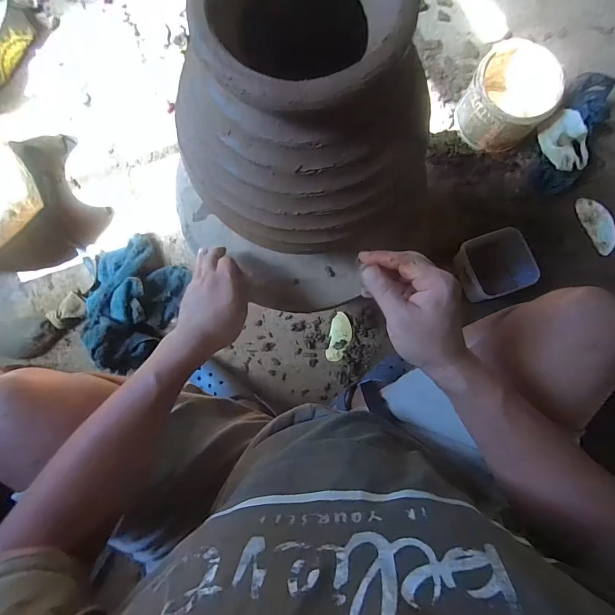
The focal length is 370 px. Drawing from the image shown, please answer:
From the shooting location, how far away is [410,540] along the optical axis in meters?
0.244

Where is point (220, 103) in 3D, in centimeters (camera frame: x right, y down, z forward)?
(-7.2, -16.9, 30.5)

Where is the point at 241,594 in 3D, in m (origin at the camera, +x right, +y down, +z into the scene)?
(-0.037, 0.161, 0.207)

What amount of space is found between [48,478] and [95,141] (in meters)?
0.823

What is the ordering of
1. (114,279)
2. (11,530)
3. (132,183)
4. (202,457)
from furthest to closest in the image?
(132,183) → (114,279) → (202,457) → (11,530)

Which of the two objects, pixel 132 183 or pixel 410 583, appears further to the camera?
pixel 132 183

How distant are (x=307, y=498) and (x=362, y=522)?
0.051 meters

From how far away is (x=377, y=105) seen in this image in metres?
0.293

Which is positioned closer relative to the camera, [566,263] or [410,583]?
[410,583]

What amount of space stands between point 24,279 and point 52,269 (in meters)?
0.072

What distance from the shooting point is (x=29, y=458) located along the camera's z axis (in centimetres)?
40.0

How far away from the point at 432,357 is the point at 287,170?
21.9cm

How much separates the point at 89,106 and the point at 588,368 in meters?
1.141

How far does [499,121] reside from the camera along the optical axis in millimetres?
774

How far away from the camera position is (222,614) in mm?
198

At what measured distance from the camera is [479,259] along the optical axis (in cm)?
81.1

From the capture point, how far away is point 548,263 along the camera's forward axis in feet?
2.798

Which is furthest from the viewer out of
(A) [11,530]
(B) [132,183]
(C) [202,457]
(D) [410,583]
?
(B) [132,183]

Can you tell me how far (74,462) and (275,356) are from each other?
49.7cm

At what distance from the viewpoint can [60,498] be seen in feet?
1.087

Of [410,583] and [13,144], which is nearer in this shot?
[410,583]

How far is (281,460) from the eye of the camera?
36.6 centimetres

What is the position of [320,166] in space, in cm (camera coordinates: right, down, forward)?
(1.2, -12.6, 32.9)
